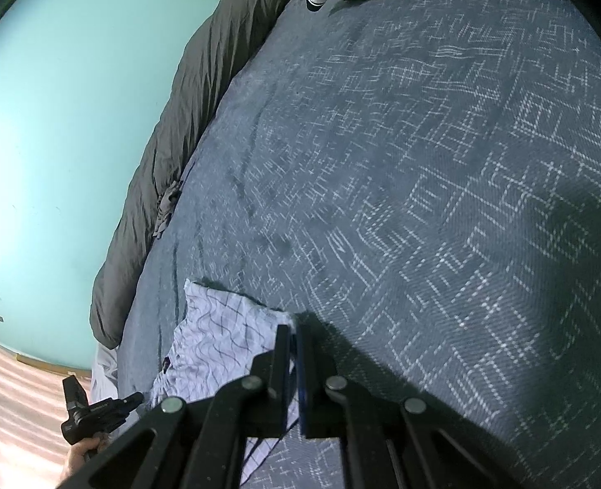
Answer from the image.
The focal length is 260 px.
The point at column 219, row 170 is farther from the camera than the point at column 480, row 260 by 339 millimeters.
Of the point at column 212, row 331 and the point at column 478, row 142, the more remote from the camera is the point at column 212, row 331.
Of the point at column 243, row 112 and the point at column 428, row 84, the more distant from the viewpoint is the point at column 243, row 112.
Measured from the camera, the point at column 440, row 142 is 100 millimeters away.
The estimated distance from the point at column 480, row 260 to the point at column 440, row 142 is 60 millimeters.
